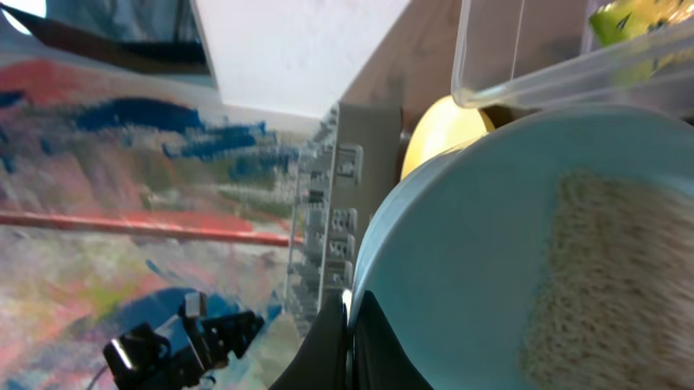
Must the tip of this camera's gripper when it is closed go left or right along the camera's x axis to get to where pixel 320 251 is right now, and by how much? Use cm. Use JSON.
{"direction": "left", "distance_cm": 5.9}

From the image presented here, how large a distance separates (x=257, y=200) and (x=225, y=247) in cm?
18.6

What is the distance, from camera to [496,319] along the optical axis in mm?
127

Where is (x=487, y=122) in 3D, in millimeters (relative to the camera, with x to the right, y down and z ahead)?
(129, -63, 315)

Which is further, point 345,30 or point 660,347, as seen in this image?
point 345,30

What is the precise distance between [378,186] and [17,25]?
1.244 meters

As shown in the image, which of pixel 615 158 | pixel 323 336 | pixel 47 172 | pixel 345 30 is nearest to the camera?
pixel 323 336

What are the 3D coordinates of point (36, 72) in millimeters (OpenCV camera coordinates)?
(-931, -368, 1056)

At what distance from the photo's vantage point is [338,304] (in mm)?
84

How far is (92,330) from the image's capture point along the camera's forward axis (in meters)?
1.041

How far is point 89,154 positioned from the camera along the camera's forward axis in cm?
107.8

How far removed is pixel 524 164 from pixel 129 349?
0.617 metres

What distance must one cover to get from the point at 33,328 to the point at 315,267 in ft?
2.814

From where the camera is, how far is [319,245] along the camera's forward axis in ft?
2.961

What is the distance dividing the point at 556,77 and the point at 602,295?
94 millimetres

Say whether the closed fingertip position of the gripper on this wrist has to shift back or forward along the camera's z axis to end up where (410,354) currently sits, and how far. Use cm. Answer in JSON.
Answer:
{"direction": "forward", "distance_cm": 3.1}

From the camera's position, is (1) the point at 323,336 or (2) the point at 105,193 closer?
(1) the point at 323,336

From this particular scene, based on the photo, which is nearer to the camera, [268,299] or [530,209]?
[530,209]

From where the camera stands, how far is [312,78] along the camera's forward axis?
906 millimetres

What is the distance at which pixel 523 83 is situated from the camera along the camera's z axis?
0.550 ft

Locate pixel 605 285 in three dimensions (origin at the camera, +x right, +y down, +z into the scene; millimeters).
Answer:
(91, 32, 121)

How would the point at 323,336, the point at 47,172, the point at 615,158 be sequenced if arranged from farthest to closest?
the point at 47,172, the point at 615,158, the point at 323,336

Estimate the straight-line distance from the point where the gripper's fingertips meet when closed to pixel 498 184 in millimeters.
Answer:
66

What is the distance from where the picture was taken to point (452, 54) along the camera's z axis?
413 mm

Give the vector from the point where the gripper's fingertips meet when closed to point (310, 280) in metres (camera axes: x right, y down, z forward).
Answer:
(-0.082, 0.180, 0.779)

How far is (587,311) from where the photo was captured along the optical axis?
0.122 meters

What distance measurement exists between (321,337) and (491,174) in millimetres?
76
